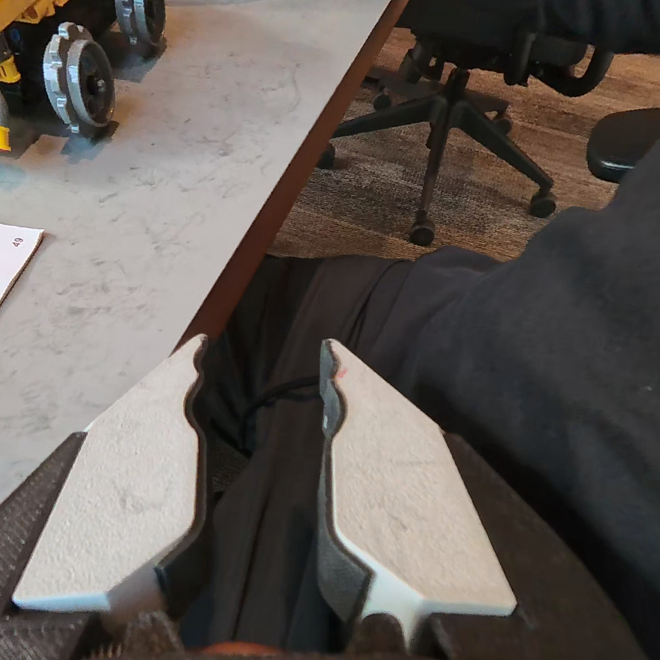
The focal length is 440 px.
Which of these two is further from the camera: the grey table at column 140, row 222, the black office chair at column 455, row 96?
the black office chair

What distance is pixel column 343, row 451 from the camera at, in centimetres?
8.7 centimetres

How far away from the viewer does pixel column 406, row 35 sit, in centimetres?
191.7 centimetres

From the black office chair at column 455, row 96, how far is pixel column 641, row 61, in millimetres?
1362 millimetres

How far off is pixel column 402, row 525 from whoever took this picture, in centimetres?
7.3 centimetres

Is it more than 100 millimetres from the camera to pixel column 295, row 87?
yes

